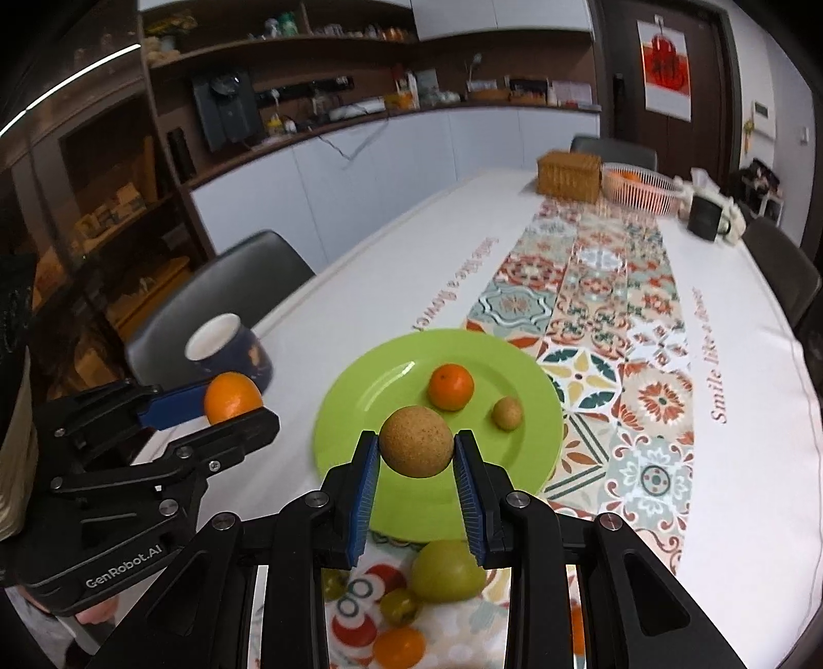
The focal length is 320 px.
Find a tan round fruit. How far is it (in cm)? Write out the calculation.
Location: (415, 440)
Endpoints: (379, 441), (452, 441)
Span in the image = 452 - 379 = 73 px
Physical span ≈ 2.7 cm
Depth = focal length * physical span / span in the image = 320 * 2.7 / 73 = 11.8 cm
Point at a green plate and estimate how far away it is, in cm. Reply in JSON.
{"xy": [412, 509], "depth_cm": 21.5}
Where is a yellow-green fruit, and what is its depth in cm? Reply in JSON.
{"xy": [447, 572], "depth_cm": 15.3}
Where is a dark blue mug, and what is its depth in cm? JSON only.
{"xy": [238, 345], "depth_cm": 29.8}
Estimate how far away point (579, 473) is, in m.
0.222
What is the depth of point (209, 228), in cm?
72.0
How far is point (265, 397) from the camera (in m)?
0.341
